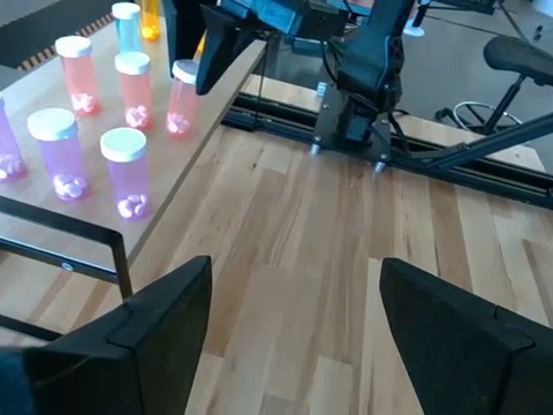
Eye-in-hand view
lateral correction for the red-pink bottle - Left
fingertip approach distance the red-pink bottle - 9.0 inches
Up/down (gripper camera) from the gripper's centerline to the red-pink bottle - Up
